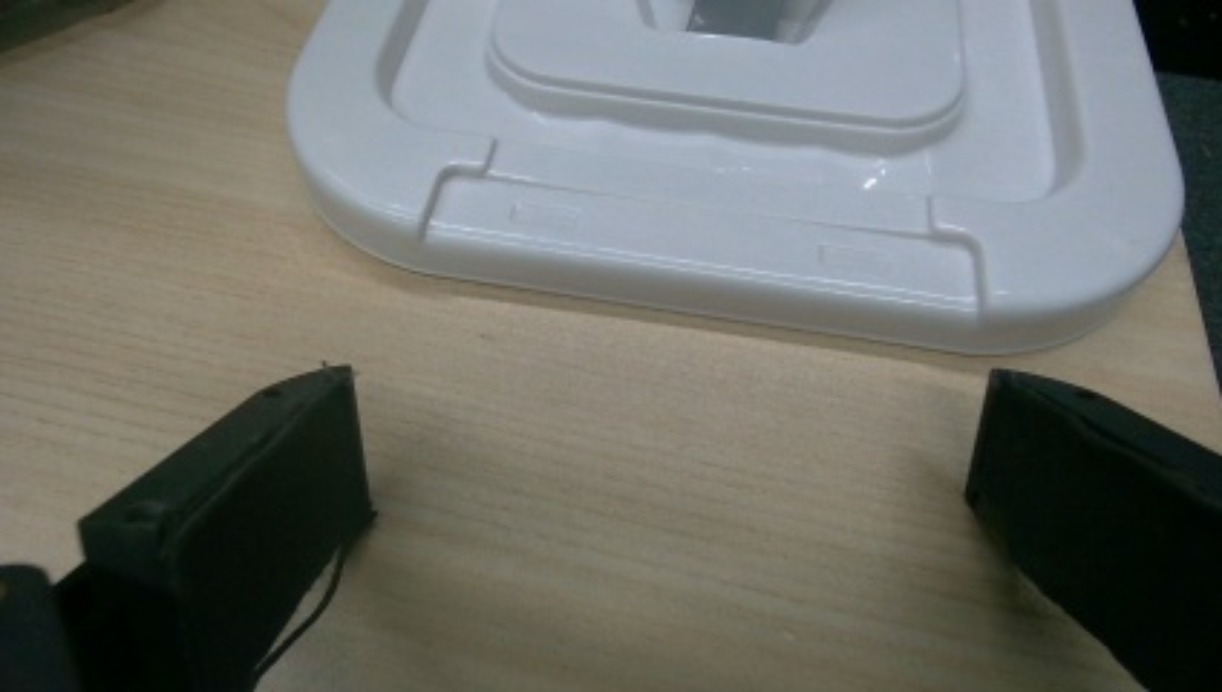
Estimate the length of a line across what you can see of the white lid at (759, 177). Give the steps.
Actual size ≈ 15.4 cm
Endpoints: (306, 177), (1180, 177)
Apparent size = 1180 − 306 = 874 px
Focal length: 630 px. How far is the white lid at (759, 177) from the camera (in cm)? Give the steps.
Depth = focal length × actual size ÷ apparent size = 630 × 15.4 ÷ 874 = 11.1 cm
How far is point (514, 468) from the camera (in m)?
0.098
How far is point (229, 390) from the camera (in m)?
0.105
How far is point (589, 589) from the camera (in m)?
0.090
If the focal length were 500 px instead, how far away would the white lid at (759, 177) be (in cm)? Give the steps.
Depth = focal length × actual size ÷ apparent size = 500 × 15.4 ÷ 874 = 8.8 cm
